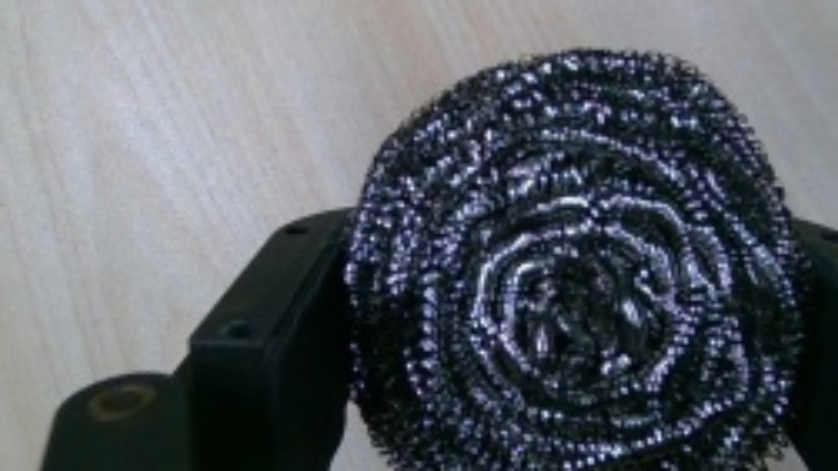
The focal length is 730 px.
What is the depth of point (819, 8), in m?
0.142
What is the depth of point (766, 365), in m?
0.070
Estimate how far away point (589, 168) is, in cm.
7.0
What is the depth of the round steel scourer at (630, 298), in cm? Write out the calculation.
Physical span ≈ 4.5 cm
Endpoints: (352, 298), (799, 298)
Span in pixels = 799 - 352 = 447 px
Distance from the camera = focal length × physical span / span in pixels = 730 × 4.5 / 447 = 7.3 cm
